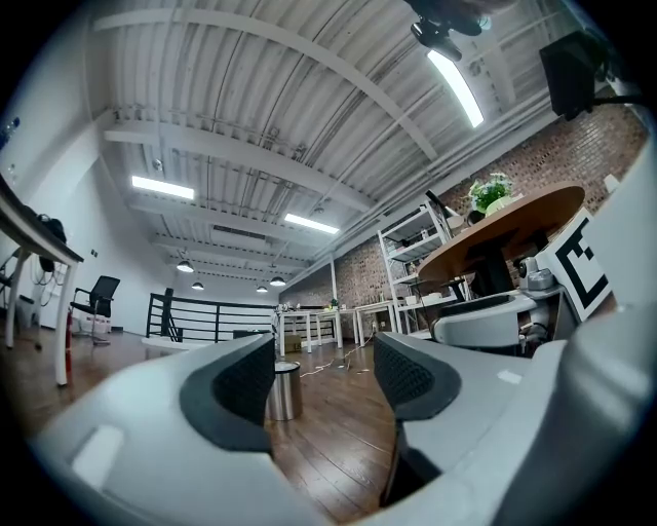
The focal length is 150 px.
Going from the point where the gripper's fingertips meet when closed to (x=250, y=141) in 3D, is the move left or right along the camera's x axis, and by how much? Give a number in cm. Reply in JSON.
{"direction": "left", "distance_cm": 116.8}

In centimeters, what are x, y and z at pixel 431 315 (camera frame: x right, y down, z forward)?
(167.3, 96.4, 215.4)

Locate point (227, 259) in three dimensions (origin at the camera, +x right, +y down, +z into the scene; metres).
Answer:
(-3.752, 0.095, 5.112)

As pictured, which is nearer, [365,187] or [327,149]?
[327,149]

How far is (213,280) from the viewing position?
17.884 feet

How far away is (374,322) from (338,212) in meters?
2.606

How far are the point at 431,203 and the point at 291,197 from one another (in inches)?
108.74

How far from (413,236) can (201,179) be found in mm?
4071

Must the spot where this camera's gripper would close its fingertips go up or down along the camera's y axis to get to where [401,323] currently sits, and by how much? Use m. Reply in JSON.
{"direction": "down", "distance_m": 1.158}

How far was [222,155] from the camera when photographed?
162.8cm

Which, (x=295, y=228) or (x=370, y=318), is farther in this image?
(x=295, y=228)

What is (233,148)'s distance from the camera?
65.52 inches

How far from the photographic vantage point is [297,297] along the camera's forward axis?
20.699 feet

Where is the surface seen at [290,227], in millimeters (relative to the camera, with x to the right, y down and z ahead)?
(-1028, -777, 3972)

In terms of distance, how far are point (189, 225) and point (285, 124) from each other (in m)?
3.535

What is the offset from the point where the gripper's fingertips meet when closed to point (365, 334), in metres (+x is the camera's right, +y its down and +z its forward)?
(0.823, 1.689, 3.088)

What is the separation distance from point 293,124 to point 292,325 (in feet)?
12.309

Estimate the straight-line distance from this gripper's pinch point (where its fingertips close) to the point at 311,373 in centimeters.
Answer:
167.9

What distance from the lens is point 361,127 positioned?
5.996 feet

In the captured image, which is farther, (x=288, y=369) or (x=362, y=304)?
(x=362, y=304)

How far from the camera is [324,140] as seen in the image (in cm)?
199.0

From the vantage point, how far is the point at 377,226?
3.497m

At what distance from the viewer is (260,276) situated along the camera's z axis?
6347mm

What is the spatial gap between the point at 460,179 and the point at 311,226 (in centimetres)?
289.0

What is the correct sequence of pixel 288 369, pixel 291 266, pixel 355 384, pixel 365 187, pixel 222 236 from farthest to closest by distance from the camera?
1. pixel 291 266
2. pixel 222 236
3. pixel 365 187
4. pixel 355 384
5. pixel 288 369

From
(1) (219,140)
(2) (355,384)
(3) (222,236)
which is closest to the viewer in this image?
(2) (355,384)

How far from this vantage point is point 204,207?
9.240 feet
